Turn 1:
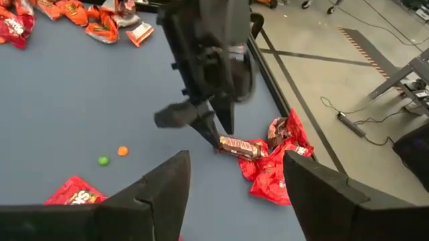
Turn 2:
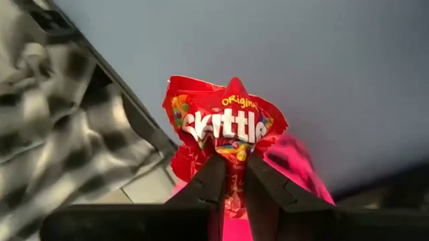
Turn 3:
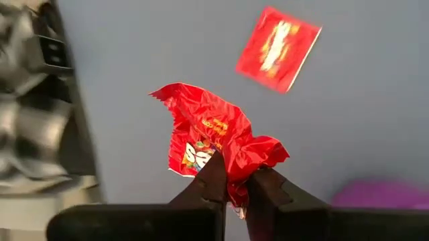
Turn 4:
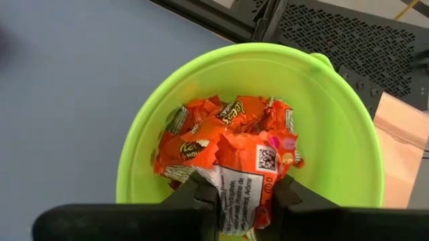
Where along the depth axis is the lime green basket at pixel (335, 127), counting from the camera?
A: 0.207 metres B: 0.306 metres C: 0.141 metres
C: 0.141 metres
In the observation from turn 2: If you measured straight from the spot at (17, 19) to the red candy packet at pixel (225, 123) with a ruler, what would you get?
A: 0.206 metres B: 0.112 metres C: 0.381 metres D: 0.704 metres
C: 0.381 metres
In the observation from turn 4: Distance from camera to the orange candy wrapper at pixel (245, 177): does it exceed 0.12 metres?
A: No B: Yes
A: No
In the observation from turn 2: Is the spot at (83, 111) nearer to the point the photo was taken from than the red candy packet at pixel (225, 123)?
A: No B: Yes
A: No
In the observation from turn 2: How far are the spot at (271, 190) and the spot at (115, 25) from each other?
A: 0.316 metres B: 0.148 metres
A: 0.316 metres
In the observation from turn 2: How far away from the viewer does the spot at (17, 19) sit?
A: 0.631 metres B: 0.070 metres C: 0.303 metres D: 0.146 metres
C: 0.303 metres
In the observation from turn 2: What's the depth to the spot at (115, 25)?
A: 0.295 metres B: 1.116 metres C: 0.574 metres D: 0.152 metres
A: 0.295 metres
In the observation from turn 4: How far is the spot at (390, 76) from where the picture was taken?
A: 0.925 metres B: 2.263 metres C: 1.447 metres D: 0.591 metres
D: 0.591 metres
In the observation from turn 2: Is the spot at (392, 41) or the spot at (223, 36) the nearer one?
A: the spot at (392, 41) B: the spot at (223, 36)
A: the spot at (392, 41)
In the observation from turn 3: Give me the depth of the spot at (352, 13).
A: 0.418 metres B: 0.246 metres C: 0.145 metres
B: 0.246 metres
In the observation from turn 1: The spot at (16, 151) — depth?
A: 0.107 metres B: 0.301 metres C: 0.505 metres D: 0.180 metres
B: 0.301 metres
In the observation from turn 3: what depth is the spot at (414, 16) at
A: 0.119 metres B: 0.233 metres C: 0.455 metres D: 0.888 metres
B: 0.233 metres
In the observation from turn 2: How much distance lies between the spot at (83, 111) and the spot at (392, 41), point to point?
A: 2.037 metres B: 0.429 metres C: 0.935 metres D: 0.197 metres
B: 0.429 metres
